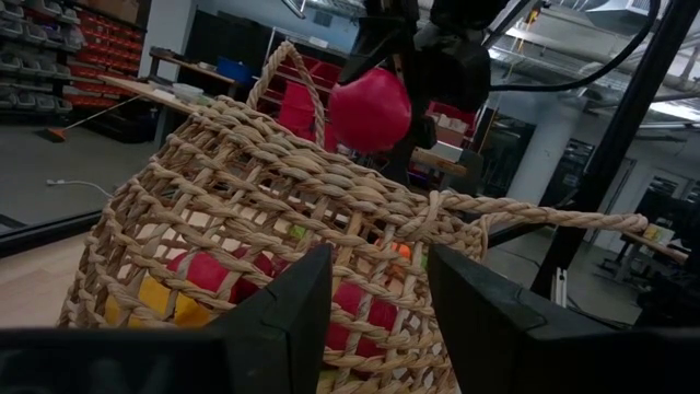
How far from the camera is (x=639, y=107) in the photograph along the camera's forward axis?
0.57 metres

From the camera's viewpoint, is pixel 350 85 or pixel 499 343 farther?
pixel 350 85

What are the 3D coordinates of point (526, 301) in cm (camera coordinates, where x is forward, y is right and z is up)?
(6.9, 3.4, -2.0)

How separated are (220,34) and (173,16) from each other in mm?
522

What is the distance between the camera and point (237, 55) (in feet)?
13.30

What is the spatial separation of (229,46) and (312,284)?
459.0 cm

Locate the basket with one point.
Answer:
[275, 241]

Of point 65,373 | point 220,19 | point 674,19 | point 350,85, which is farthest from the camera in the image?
point 220,19

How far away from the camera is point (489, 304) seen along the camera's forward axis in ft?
0.23

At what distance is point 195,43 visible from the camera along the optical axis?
4.08m

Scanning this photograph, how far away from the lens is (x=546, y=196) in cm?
473.4

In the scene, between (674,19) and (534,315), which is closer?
(534,315)

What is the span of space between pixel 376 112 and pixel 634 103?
1.719 ft

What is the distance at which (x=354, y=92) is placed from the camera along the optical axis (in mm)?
307

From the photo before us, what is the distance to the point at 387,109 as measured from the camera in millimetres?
311

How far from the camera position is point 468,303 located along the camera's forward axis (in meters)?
0.08

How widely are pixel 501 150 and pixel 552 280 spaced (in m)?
4.49

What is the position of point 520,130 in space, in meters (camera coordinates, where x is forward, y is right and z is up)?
(4.694, 2.224, 0.927)
